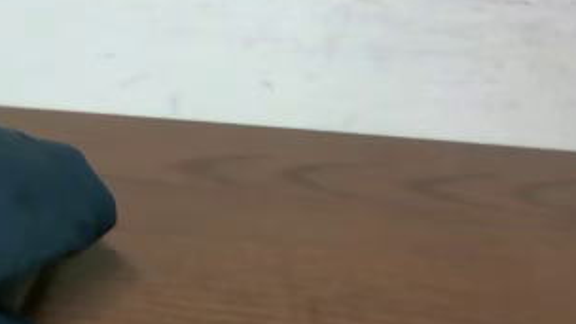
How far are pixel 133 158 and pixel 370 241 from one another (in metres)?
0.219

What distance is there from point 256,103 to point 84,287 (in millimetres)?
292

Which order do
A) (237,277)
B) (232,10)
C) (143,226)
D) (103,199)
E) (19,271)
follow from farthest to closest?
(232,10) > (143,226) > (237,277) > (103,199) > (19,271)

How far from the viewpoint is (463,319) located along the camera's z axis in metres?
0.387

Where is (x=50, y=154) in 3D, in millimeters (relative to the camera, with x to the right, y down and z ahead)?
(-116, -4, 292)

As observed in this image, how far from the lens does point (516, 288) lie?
1.393 feet

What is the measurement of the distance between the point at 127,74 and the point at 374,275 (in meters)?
0.318

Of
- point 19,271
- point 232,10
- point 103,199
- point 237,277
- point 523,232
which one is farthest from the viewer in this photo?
point 232,10

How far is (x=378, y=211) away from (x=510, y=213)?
0.115 m

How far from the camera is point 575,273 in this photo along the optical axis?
1.478 feet

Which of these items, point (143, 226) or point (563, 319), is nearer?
point (563, 319)

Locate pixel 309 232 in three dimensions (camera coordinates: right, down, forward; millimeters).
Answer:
(15, 53, 459)

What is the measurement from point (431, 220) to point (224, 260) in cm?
17.7

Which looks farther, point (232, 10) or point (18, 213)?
point (232, 10)

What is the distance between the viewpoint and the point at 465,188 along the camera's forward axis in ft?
1.813

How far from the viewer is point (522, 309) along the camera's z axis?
0.403m

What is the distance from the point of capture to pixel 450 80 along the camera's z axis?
2.009 ft

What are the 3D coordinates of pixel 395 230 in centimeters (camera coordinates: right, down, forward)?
(8.1, 5.3, 47.6)

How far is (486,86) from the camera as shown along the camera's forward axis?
2.021 ft

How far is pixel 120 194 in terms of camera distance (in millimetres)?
475

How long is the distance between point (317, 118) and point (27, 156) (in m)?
0.373

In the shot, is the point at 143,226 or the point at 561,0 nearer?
the point at 143,226

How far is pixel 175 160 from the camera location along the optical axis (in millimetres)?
539
